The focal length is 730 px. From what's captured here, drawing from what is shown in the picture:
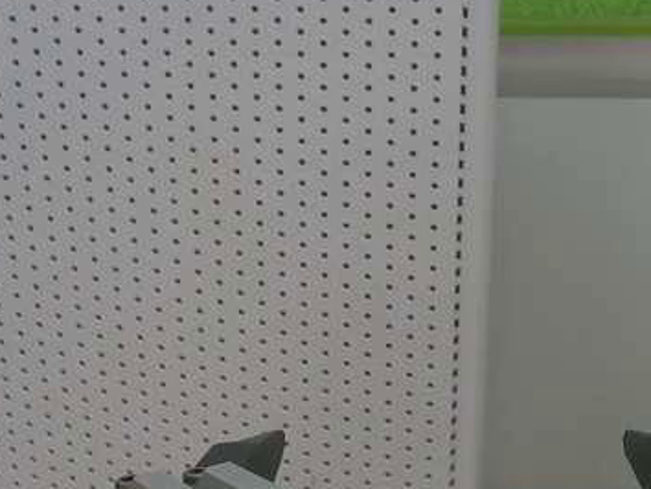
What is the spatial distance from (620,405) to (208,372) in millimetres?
738

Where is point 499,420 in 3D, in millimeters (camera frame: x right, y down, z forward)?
(275, 280, 1117)

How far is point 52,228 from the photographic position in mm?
611

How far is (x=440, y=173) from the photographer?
55.1 centimetres

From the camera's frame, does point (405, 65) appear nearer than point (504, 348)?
Yes

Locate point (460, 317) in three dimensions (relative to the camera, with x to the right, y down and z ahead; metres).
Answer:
(0.108, 0.059, 0.570)

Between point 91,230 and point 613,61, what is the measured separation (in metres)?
0.753

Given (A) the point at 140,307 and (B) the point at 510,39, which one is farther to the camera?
(B) the point at 510,39

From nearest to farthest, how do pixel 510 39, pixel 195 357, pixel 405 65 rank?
pixel 405 65
pixel 195 357
pixel 510 39

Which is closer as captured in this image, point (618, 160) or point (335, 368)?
point (335, 368)

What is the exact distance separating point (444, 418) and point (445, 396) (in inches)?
0.76

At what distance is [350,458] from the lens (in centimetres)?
60.0

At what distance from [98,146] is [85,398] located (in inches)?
8.30

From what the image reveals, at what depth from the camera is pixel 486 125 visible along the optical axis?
0.550 m

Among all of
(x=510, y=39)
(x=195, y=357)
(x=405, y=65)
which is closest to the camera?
(x=405, y=65)

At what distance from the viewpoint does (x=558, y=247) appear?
105.5 centimetres

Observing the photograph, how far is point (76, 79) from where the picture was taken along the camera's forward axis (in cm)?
58.8

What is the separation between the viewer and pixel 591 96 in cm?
101.1

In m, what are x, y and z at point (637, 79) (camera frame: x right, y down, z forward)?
(0.443, -0.235, 0.995)

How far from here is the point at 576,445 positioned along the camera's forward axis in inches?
43.26

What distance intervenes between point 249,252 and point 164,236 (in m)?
0.069

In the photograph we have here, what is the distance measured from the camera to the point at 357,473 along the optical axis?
1.972 ft

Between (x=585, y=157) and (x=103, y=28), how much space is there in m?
0.705
